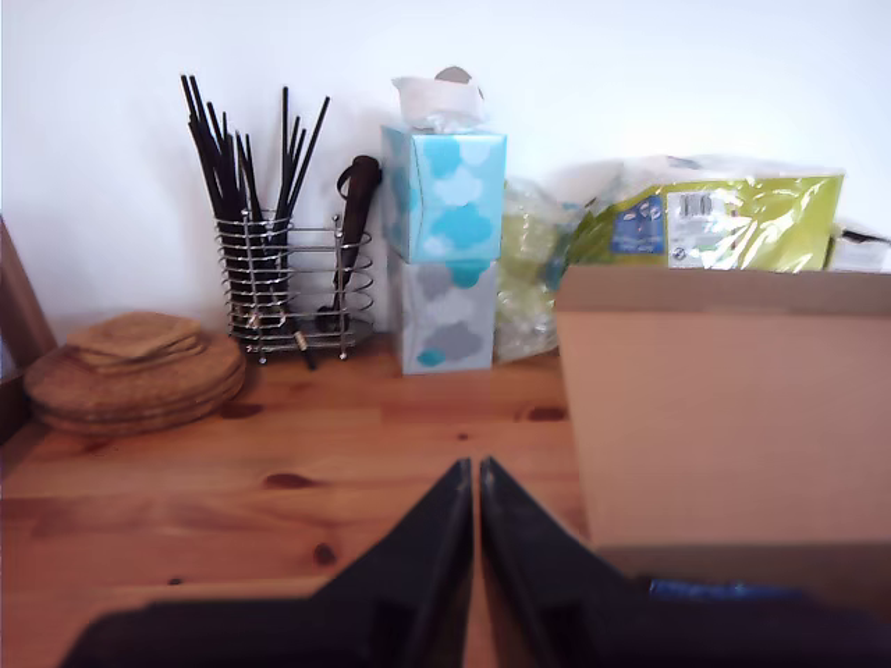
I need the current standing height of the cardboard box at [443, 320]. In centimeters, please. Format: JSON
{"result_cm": 11.3}
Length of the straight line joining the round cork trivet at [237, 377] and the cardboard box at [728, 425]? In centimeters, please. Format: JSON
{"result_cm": 45.7}
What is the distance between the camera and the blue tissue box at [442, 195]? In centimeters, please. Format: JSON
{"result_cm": 59.9}
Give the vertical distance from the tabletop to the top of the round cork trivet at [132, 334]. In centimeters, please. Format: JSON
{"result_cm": 5.5}
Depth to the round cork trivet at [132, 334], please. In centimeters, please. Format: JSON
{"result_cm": 60.4}
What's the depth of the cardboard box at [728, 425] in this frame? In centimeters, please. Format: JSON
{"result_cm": 31.4}
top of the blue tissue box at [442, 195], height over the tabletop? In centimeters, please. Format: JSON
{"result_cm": 23.7}
